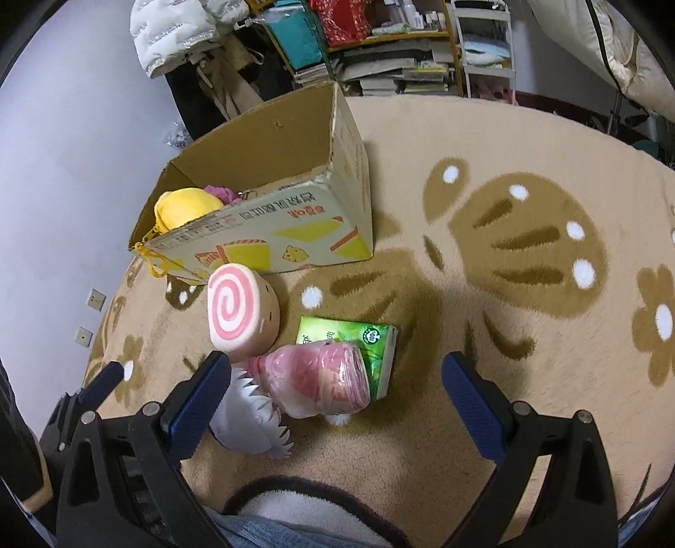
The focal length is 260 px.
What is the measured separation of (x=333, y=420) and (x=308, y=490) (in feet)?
0.230

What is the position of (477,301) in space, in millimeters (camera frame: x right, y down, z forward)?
(111, 17, 183)

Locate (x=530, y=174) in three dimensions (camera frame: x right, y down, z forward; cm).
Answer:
(21.0, -11.4, 20.6)

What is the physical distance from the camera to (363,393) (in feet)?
0.485

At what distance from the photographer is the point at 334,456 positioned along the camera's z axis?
0.173 metres

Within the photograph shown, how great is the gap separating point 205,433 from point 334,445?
5.73 inches

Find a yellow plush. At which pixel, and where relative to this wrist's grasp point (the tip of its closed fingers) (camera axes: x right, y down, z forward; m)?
(185,209), offset (-0.158, -0.110, 0.103)

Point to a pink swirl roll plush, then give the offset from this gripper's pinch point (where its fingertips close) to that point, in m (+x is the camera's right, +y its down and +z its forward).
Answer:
[242, 314], offset (-0.076, -0.008, 0.070)

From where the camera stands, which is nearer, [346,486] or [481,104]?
[346,486]

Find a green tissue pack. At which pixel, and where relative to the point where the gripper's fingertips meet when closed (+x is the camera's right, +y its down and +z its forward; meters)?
(371,342), offset (0.022, 0.006, 0.043)

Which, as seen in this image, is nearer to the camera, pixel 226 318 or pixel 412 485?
pixel 412 485

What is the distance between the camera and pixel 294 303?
24.5 centimetres

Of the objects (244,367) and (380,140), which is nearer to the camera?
(244,367)

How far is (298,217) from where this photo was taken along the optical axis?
6.96 inches

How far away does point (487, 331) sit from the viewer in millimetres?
171

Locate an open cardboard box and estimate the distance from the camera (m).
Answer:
(270, 219), 0.178 m

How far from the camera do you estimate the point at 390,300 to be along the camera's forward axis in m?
0.212

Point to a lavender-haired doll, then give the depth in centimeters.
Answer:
[249, 417], 14.9 centimeters

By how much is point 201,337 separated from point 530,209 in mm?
377

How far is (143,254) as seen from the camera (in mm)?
207

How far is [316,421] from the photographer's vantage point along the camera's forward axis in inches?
7.53

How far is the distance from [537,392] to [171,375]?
1.244 feet
